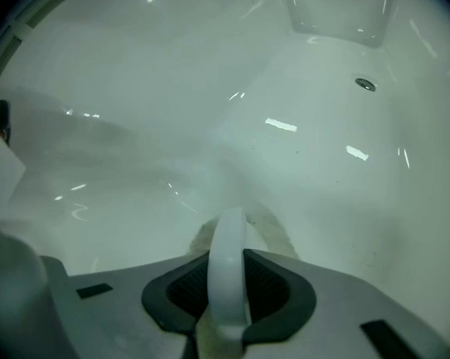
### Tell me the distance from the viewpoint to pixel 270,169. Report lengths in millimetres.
I'd estimate 212 millimeters.

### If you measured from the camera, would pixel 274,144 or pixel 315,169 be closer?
It looks like pixel 315,169 is nearer.

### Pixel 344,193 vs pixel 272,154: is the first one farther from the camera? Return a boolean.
False

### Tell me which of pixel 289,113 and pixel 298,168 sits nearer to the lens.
Pixel 298,168 is closer to the camera.

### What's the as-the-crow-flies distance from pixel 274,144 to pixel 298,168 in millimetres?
Around 63 millimeters, point to point.

